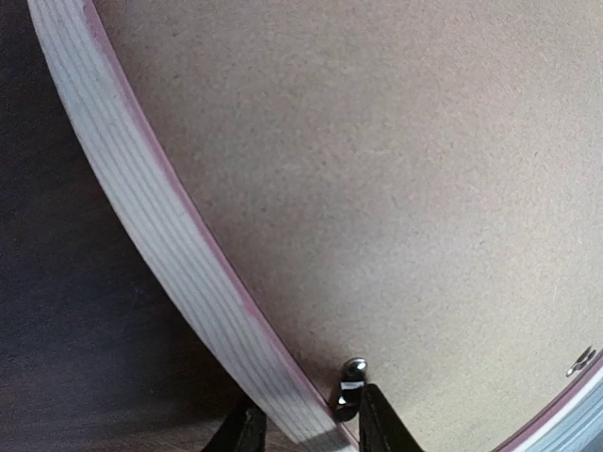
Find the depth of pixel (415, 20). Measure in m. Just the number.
0.074
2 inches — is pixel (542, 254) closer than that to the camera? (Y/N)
N.
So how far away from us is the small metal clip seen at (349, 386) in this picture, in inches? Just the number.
3.8
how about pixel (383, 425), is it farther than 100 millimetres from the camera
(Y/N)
N.
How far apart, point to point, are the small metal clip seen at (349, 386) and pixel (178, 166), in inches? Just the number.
3.4
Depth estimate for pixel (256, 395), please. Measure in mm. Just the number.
82
